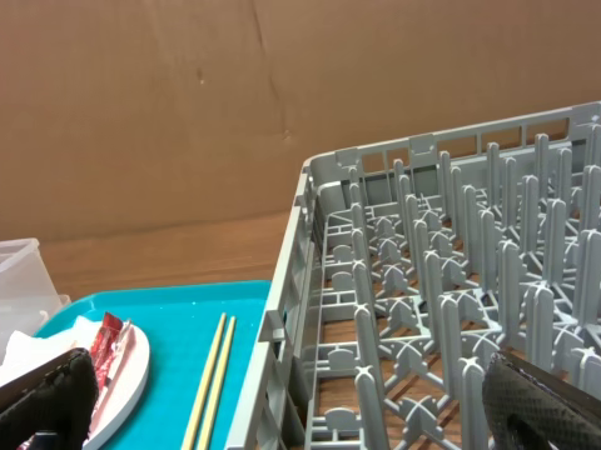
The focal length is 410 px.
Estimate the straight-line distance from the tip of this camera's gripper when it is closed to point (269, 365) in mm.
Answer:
140

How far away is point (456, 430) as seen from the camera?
26.4cm

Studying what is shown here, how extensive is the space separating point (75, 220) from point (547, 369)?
30.13 inches

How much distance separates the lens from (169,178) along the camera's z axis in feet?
2.20

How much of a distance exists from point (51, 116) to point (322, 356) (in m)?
0.61

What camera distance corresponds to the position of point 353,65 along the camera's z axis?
544mm

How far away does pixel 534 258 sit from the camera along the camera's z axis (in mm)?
382

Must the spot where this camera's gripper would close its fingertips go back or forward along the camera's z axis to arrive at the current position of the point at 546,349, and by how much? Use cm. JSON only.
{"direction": "forward", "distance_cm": 15.9}

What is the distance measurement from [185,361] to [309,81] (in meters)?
0.40

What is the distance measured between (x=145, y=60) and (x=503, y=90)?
49.7 cm

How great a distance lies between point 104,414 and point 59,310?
0.763ft

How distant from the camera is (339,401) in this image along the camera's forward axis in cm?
30.4

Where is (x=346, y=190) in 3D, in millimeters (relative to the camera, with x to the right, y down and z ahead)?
(61, -47, 551)

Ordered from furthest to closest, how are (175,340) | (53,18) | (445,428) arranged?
1. (53,18)
2. (175,340)
3. (445,428)

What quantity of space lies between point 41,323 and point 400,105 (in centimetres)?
53.6

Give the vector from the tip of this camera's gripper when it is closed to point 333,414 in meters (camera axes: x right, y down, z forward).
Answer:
(0.025, 0.090, 0.172)

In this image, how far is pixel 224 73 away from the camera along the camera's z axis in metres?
0.57

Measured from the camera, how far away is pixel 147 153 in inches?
25.82

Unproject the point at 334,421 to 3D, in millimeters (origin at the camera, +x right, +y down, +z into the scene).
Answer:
(22, 130, 269)

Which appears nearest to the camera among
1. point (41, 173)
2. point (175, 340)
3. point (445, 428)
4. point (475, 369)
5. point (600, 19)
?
point (475, 369)

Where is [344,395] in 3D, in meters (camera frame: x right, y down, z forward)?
(0.033, 0.129, 0.307)

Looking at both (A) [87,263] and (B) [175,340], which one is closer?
(B) [175,340]

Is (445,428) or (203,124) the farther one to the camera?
(203,124)

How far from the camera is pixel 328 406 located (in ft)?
0.99

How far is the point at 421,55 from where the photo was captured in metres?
0.53

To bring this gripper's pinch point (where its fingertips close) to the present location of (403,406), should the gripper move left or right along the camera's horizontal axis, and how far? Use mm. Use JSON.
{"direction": "right", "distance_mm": 70}

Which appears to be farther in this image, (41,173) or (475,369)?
(41,173)
